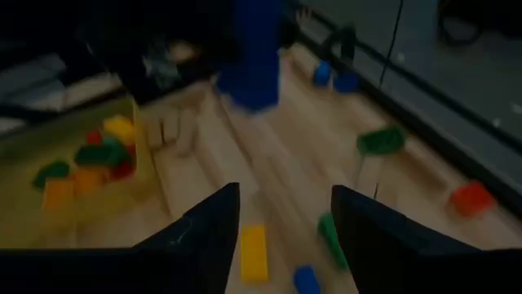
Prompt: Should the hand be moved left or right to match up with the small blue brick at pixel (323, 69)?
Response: From what I can see, right.

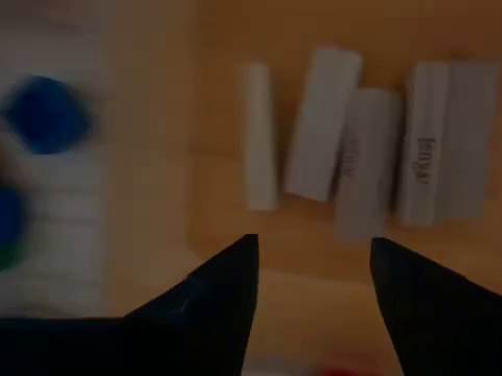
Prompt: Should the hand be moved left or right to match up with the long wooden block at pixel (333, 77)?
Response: From what I can see, right.

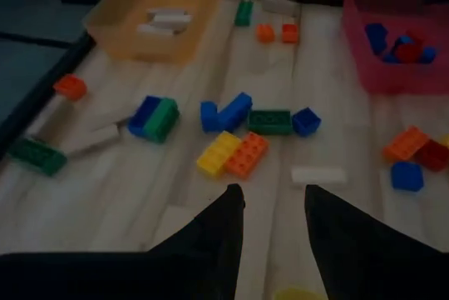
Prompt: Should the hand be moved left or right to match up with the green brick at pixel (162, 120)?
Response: From what I can see, left.

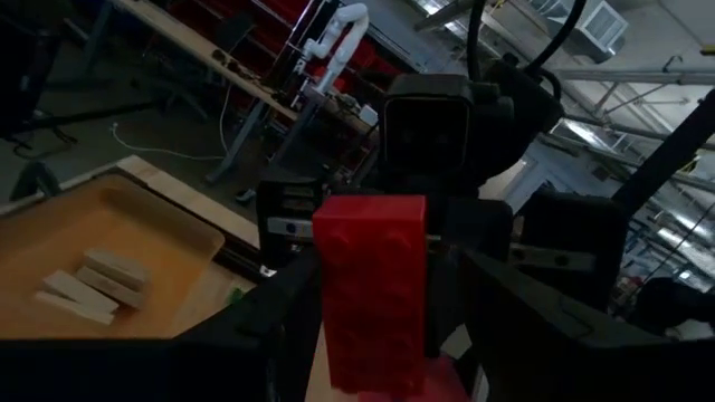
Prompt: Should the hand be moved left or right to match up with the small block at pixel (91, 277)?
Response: From what I can see, left.

